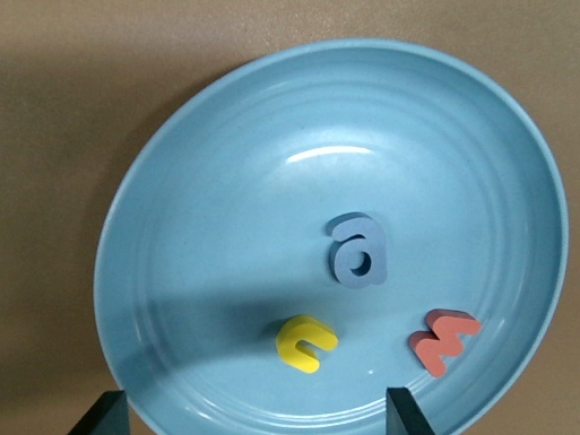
What distance is pixel (275, 312) from the camera at (millimeters)? Leave out the unit. 195
What distance is pixel (561, 222) from the camera at (millimeters)? Leave out the unit. 183
What distance is pixel (560, 286) from the camera at (millimeters)? Leave out the unit. 192
What distance is pixel (439, 354) from the camera at (millimeters)? Leave out the unit. 211
What distance is pixel (408, 417) from the camera at (millimeters)? Leave out the unit. 124
